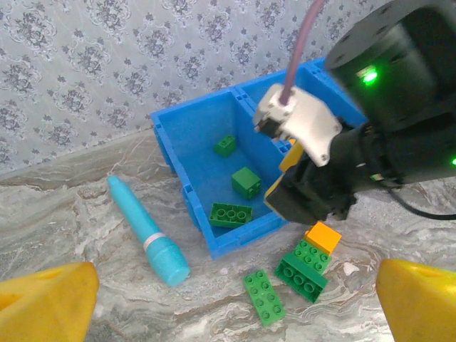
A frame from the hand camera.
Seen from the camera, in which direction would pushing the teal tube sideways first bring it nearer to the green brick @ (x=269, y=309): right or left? right
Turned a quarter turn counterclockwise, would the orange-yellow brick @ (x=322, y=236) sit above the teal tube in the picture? yes
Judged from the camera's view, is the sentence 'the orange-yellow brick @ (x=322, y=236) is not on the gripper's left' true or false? true
